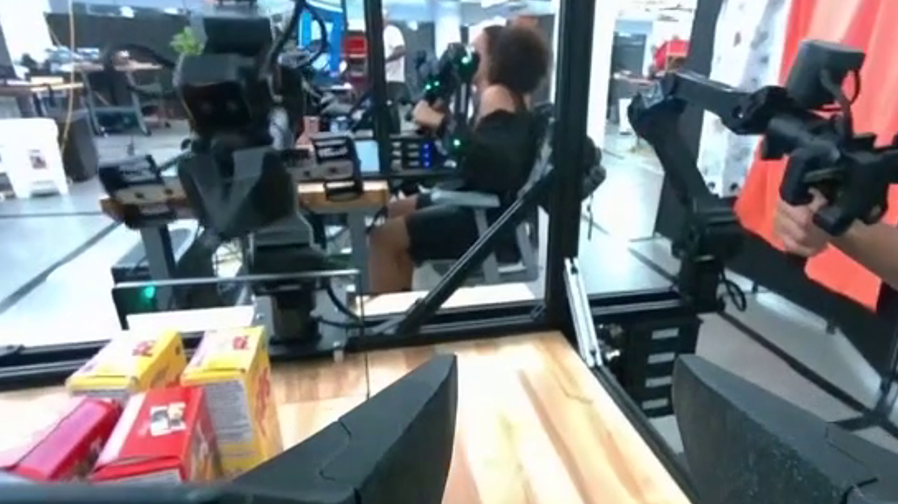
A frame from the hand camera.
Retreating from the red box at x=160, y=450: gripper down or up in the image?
up
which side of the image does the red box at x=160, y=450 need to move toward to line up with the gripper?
right
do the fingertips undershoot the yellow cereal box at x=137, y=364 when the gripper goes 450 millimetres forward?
No.
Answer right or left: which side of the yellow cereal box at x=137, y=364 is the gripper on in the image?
right
